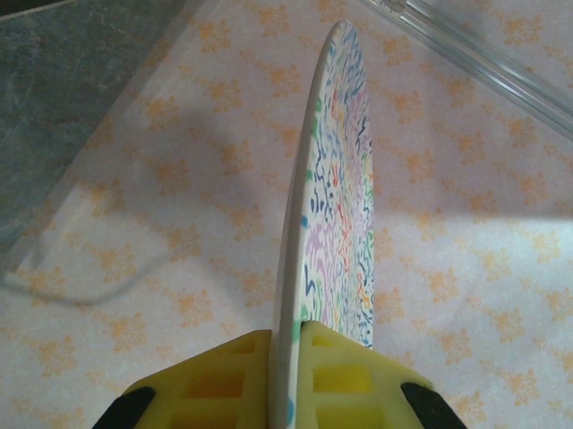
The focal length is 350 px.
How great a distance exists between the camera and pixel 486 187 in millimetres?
558

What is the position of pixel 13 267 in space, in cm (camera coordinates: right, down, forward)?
(-35.8, 7.0, 46.6)

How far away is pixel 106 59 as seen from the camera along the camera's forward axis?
37.3 centimetres

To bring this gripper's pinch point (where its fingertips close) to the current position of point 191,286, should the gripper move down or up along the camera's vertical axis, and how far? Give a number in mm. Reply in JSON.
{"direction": "down", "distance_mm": 66}

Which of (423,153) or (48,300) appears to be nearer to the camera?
(48,300)

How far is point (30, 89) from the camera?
30.1cm

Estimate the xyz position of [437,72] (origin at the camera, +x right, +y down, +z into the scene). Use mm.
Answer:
(249, -229, 561)

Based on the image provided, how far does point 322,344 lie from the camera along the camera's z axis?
80 mm

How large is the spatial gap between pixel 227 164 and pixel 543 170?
1.672 feet

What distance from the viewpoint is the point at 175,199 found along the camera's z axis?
50.1 centimetres

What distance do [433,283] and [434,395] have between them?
52.6 centimetres

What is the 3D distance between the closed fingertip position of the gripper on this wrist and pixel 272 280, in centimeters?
42.1

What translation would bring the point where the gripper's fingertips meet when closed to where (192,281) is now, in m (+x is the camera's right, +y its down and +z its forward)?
(-0.128, 0.058, 0.403)

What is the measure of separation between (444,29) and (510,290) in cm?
41.9

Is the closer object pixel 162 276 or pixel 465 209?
pixel 162 276

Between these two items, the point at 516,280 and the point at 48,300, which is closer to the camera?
the point at 48,300

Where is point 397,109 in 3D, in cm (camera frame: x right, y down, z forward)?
(18.0, -16.6, 55.0)

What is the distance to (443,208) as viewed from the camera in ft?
1.798

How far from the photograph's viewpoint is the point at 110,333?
480mm

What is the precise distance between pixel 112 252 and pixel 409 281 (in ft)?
1.427

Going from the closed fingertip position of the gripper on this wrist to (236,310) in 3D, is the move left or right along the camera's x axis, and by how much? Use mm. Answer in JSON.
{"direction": "left", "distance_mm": 66}

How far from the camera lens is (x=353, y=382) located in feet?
0.233

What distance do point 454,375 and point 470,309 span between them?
0.103m

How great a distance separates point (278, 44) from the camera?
1.752 feet

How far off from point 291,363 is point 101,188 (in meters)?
0.496
